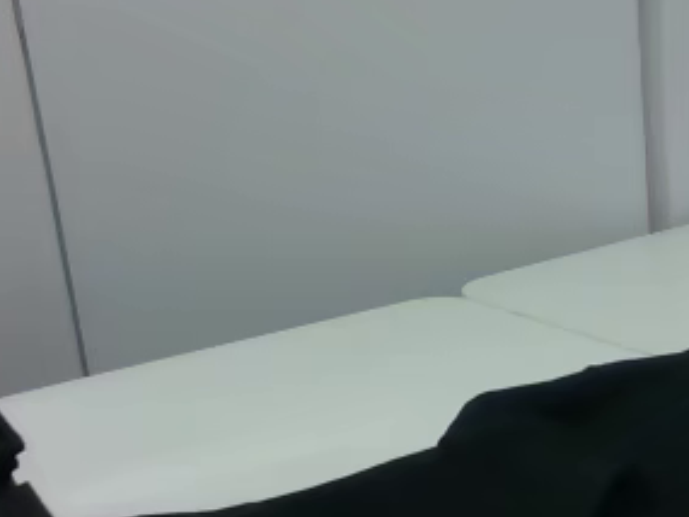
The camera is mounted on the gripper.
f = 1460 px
Input: How far off is the spot at <32, 423> from the spot at <112, 358>? I need it in inches. Format: JSON
Output: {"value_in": 5.9}
Input: Guess how far the spot at <349, 467> is from the lens. I need it in inches. Format: JSON
Output: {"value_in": 25.0}
Input: Checking: how far is the spot at <112, 358> from my camera right now? I need it in inches. Format: JSON
Output: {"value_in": 35.4}
Input: Please determine how far apart the spot at <547, 320> and the spot at <600, 375> are. I need it in inches. Format: JSON
Output: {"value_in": 5.8}
